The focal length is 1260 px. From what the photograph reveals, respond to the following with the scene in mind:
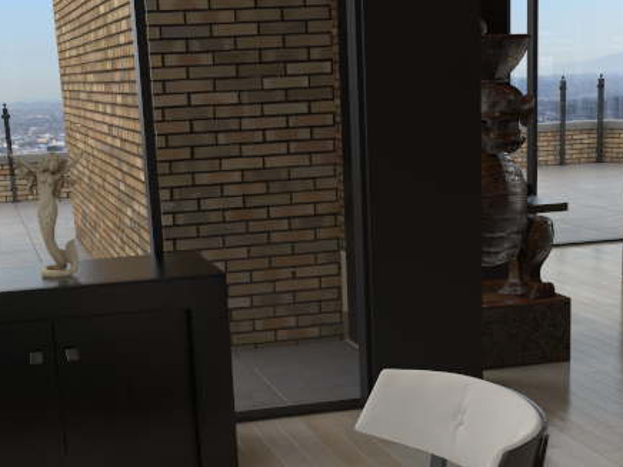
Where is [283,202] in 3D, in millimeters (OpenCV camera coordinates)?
(-112, -121, 5196)

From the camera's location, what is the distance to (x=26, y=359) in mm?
4293

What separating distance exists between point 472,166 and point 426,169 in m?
0.20

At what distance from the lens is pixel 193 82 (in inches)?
199

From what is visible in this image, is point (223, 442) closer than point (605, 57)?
Yes

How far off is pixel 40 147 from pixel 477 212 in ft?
5.82

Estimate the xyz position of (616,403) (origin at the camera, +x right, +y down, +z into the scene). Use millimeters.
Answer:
(1276, 704, 5223)

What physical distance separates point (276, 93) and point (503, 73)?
138cm

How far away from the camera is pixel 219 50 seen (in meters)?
5.07

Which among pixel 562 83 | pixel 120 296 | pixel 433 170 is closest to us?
pixel 120 296

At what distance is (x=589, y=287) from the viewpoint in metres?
7.98

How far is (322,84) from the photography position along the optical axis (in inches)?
204

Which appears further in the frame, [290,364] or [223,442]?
[290,364]

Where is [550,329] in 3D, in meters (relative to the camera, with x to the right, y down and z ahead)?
(1.13, 0.45, 5.97)

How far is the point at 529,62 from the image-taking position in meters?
9.68

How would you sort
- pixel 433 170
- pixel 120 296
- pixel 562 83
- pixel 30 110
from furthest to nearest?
pixel 562 83 > pixel 433 170 > pixel 30 110 > pixel 120 296

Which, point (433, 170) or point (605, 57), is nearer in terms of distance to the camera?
point (433, 170)

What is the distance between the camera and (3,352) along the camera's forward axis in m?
4.27

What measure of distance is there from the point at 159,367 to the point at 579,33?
245 inches

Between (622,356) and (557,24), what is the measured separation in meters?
4.20

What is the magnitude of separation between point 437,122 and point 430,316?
2.59ft

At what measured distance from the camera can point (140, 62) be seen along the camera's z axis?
4.94 metres

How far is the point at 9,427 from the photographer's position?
14.1 feet
